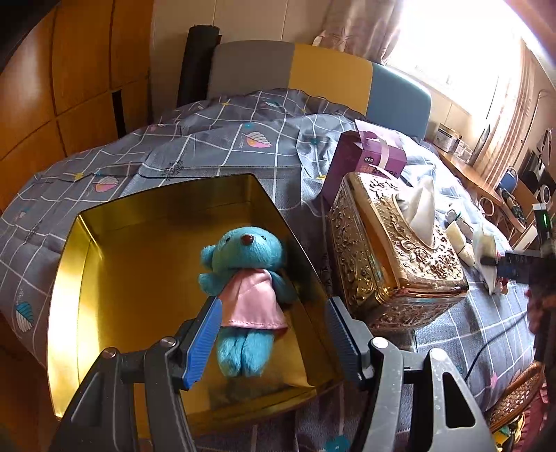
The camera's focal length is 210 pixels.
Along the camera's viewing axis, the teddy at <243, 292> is 7.0 inches out.
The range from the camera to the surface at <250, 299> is 6.9 inches.
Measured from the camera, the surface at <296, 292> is 8.7 inches away.
